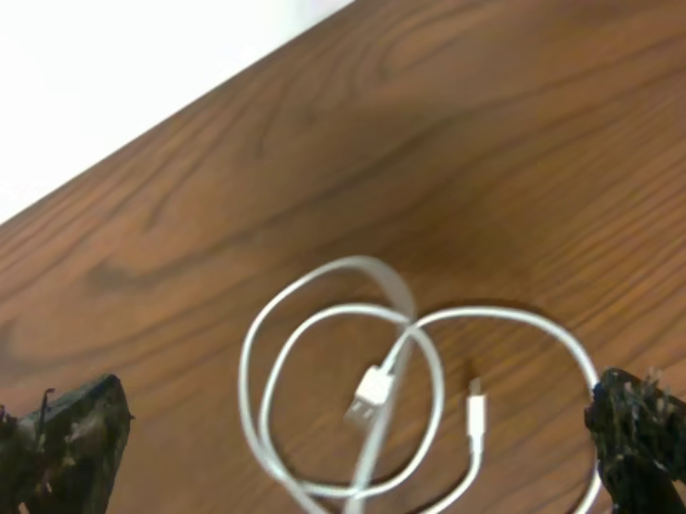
Operator: how far forward must the claw go to be level with the plug at (375,387)
No need to be exact.
Robot: About 0.10 m
Operator: Determine whether the plug at (375,387) is positioned to the right of the gripper in the frame. Reply YES or NO.
Robot: YES
